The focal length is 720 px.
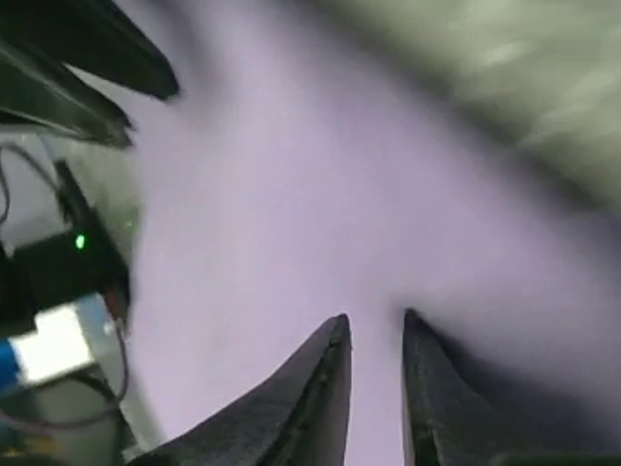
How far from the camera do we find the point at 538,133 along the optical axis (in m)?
0.13

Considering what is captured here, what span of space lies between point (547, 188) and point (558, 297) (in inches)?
0.80

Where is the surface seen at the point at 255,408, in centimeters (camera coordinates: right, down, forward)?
(-0.7, 2.3, 9.7)

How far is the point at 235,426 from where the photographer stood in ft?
0.30

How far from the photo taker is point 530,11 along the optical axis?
0.401 ft

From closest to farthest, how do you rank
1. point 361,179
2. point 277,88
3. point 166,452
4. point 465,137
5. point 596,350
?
1. point 166,452
2. point 596,350
3. point 465,137
4. point 361,179
5. point 277,88

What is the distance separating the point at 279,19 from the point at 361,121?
0.144 feet

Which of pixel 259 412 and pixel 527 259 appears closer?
pixel 259 412

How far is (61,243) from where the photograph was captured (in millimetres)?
626

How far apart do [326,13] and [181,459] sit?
0.14 metres

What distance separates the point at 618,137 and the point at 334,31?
0.291 feet

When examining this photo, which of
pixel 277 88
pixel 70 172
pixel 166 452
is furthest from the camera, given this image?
pixel 70 172

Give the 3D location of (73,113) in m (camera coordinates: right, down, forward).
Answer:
(-0.060, -0.031, 0.193)

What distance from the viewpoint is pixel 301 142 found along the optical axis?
0.20 m

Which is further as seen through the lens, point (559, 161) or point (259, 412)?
point (559, 161)

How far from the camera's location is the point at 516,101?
0.435 feet

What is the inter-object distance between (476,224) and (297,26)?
8.1 centimetres

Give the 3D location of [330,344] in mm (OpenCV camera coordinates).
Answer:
(4, 20, 126)

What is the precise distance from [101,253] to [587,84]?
564mm

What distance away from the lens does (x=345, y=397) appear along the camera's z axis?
135 mm

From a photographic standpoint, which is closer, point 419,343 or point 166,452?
point 166,452

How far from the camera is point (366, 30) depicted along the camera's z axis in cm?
17.1

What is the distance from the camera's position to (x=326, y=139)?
0.626ft
